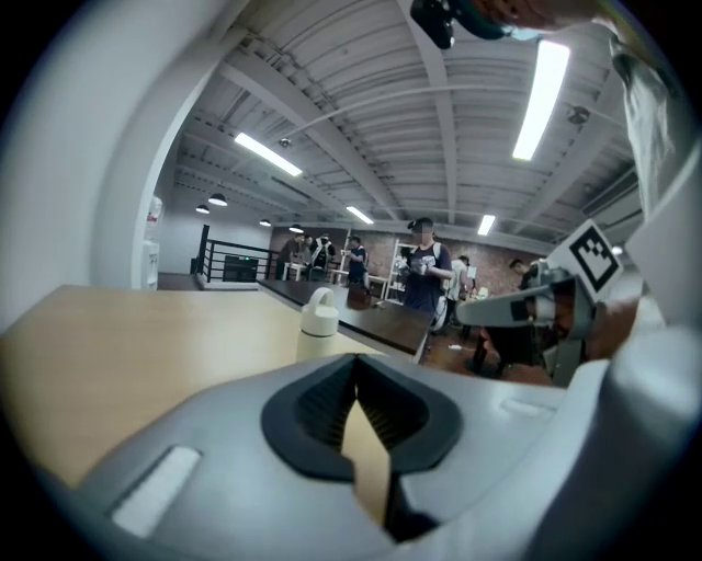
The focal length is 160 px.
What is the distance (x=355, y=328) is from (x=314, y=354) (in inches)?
18.91

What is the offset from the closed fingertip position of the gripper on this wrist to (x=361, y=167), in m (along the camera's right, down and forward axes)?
(0.161, -1.998, 2.524)

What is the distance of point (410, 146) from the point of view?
2072 mm

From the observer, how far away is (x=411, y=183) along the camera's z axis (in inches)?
123.89

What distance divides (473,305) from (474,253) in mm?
5209

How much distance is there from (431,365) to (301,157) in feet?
13.910

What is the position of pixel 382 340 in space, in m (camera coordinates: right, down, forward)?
(0.117, 0.251, 0.608)

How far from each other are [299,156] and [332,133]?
49.99 inches

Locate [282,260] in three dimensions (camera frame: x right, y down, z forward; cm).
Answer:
(-155.3, -34.5, 351.7)

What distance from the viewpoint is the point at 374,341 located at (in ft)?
2.042

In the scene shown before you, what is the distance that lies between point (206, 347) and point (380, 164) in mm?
3453

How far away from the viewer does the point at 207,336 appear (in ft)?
1.133

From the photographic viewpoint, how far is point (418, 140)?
191.4cm

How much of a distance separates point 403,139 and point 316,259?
250.5 centimetres

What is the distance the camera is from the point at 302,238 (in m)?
3.761

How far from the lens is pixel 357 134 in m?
2.054

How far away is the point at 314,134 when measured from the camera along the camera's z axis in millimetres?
1741

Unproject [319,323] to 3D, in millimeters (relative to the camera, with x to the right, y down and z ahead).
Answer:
(-43, 65, 215)

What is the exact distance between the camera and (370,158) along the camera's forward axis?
261.8 centimetres
